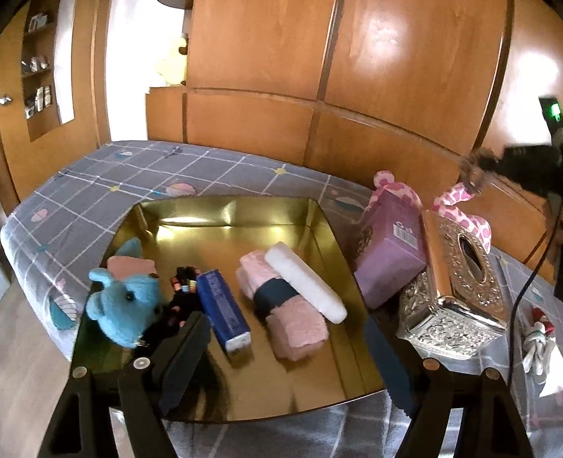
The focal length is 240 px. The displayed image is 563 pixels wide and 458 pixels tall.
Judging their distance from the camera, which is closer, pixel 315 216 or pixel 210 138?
pixel 315 216

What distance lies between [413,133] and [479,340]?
0.440 meters

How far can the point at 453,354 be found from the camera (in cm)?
19.0

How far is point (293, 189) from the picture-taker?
46.0 cm

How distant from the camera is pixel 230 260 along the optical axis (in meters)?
0.304

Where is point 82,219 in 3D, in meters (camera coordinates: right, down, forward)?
(-0.377, -0.029, 0.333)

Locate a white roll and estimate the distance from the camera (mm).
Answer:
[307,282], 212 mm

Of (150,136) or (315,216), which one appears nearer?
(315,216)

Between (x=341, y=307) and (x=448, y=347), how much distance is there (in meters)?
0.139

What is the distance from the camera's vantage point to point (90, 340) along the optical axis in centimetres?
15.3

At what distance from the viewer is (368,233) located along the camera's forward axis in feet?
0.882

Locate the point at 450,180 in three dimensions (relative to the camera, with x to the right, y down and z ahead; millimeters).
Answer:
(405, -127, 460)

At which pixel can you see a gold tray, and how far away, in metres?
(326, 228), 0.304 metres

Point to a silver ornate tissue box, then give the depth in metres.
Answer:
[457, 289], 0.170 metres

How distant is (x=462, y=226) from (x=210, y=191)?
1.420ft

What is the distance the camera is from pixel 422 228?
0.844 feet

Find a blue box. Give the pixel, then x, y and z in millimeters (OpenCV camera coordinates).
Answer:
(224, 312), at (-47, 68, 182)

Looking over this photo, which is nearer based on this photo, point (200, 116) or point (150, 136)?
point (200, 116)

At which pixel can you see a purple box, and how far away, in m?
(391, 258), 0.219 m

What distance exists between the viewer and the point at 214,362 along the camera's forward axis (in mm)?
196

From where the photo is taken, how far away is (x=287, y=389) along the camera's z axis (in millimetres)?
183

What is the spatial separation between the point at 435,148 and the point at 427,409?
1.815 ft

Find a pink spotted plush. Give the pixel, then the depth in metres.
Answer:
(475,225), 0.281 metres
